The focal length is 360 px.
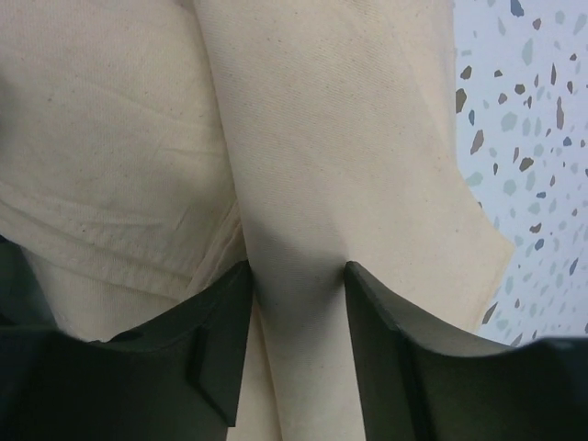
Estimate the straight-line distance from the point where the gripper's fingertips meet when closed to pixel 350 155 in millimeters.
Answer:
52

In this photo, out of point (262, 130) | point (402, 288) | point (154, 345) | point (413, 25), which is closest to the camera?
point (154, 345)

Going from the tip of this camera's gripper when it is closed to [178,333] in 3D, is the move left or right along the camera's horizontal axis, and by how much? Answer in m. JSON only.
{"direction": "left", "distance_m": 0.024}

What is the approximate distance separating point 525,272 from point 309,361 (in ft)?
1.011

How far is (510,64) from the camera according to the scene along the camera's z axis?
0.287 m

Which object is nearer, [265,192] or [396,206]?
[265,192]

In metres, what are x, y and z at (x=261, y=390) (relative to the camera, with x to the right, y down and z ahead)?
(-0.019, 0.078, 0.169)

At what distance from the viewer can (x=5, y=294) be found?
0.517ft

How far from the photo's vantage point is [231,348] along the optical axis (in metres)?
0.102

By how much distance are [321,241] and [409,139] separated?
0.215 feet

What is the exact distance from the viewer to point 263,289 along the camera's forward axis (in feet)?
0.490

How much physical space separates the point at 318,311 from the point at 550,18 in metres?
0.322

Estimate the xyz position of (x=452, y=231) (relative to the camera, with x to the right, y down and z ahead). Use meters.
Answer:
(0.082, 0.003, 0.195)

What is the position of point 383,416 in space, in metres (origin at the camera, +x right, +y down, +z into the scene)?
(0.019, 0.043, 0.082)

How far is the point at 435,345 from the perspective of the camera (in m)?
0.065

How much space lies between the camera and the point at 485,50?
0.270 meters

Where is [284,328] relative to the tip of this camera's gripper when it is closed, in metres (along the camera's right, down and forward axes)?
(-0.006, 0.026, 0.004)

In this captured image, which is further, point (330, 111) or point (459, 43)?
point (459, 43)

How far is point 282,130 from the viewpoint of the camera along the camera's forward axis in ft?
0.440

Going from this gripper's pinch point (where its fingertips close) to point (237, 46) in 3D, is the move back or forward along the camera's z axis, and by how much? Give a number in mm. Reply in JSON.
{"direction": "back", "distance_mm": 23}

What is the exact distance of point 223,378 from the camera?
93 mm

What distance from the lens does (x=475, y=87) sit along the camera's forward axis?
10.78 inches

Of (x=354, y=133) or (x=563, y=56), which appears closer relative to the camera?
(x=354, y=133)

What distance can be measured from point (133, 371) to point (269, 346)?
0.116 m

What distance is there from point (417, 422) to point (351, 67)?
12.5 cm

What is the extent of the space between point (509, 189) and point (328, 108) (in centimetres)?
25.6

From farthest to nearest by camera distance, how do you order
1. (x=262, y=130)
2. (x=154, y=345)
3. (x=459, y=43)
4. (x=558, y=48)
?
(x=558, y=48) → (x=459, y=43) → (x=262, y=130) → (x=154, y=345)
